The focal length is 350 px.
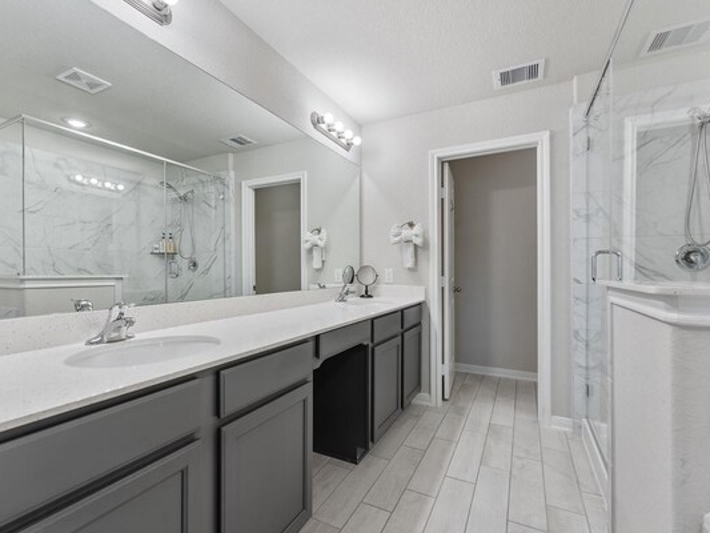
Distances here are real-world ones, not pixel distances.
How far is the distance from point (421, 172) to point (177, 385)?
2.49 metres

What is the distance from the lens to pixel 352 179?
2981mm

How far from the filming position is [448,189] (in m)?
2.99

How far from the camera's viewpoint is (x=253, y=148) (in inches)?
76.8

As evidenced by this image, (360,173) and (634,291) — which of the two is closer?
(634,291)

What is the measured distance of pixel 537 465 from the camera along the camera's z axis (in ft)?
6.41

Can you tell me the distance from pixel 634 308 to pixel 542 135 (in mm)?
1814

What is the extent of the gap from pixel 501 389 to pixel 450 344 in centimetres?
67

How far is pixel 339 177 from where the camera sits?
2.78 m

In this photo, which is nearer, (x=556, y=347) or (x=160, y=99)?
(x=160, y=99)

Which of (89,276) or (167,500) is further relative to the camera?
(89,276)

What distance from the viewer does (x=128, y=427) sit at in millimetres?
738

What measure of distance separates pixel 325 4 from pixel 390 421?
235cm

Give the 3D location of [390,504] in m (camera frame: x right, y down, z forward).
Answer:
(0.16, 1.10, 1.60)

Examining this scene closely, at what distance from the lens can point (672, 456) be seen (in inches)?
34.4

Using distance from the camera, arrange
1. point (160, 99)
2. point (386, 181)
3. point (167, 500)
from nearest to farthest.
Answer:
point (167, 500) → point (160, 99) → point (386, 181)

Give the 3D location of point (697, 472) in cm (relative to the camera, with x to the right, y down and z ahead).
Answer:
(82, 49, 85)

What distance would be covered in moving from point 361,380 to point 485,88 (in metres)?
2.19

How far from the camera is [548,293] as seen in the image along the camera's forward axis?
2.50m

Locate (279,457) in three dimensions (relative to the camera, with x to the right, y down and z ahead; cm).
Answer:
(-27, 68, 121)

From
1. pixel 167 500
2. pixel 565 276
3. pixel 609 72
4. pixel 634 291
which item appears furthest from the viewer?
pixel 565 276

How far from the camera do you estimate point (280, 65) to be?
7.01ft

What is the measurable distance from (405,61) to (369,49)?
263 millimetres
